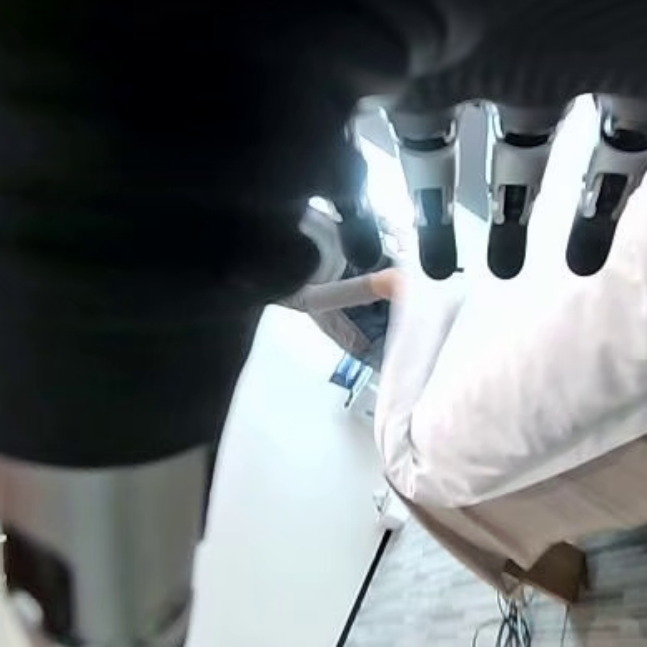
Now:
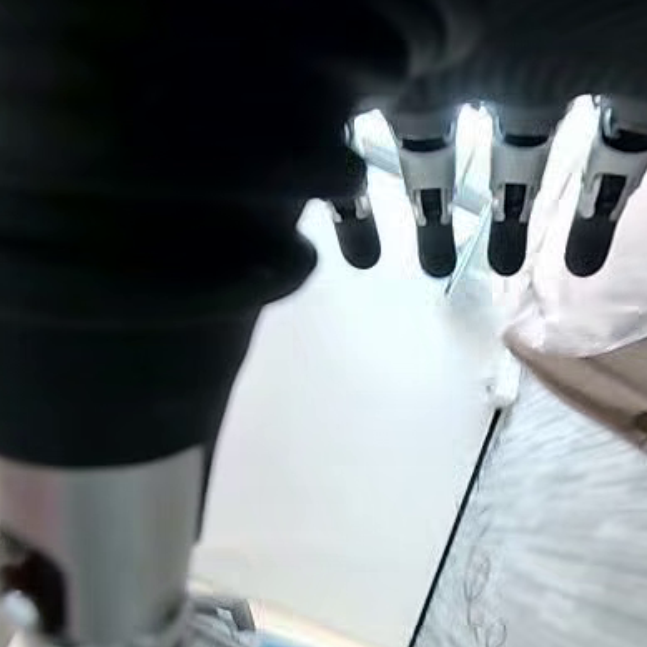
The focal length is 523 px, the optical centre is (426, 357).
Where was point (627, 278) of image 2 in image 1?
[484, 447]
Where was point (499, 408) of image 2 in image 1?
[389, 529]
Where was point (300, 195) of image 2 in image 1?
on the gripper
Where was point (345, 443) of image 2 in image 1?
[217, 567]
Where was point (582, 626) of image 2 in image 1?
out of view
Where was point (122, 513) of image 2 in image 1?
on the gripper
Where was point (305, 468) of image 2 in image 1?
hidden
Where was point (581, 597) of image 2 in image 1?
out of view
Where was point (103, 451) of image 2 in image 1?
on the gripper
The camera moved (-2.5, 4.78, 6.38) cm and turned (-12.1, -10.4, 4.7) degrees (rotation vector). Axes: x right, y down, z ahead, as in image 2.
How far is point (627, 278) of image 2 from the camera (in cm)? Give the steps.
Match in image 1: (484, 447)
Lens distortion: small
Corrected for the turn = (484, 447) rotated by (12.1, 10.4, -4.7) degrees = (585, 328)
Shift in y = 328 - 278 = 50 px
Pixels from centre = 328 - 357 = -29 px
Depth = (focal length · move down - pixels from centre · move ahead) / shift = (523 · 4.78 - (-29) · 6.38) / 50 = (2499.94 - (-185.02)) / 50 = 2684.96 / 50 = 53.7 cm
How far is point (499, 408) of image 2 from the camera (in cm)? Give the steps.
Match in image 1: (389, 529)
Lens distortion: small
Corrected for the turn = (389, 529) rotated by (12.1, 10.4, -4.7) degrees = (493, 412)
Shift in x = 493 - 499 = -6 px, too small to triangulate
Estimated depth ≈ 264.5 cm
